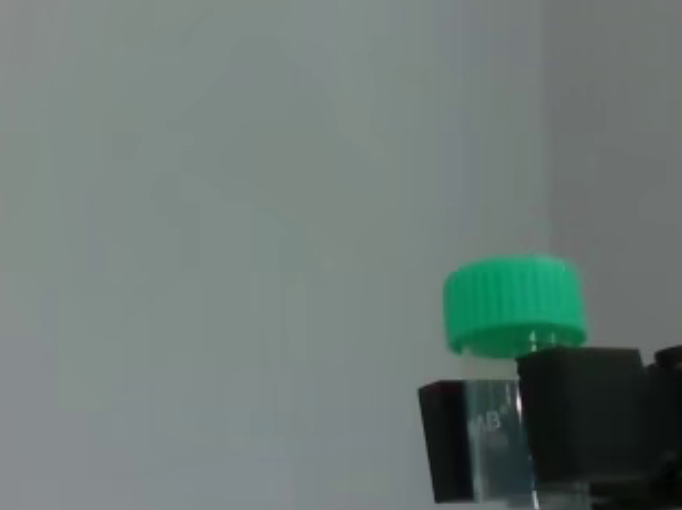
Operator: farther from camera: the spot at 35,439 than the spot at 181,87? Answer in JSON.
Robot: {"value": false}
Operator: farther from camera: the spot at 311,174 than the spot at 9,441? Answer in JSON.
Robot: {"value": true}
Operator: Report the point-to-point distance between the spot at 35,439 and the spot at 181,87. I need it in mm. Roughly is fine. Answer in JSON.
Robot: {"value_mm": 160}
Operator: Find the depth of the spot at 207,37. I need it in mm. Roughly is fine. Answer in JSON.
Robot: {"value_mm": 554}
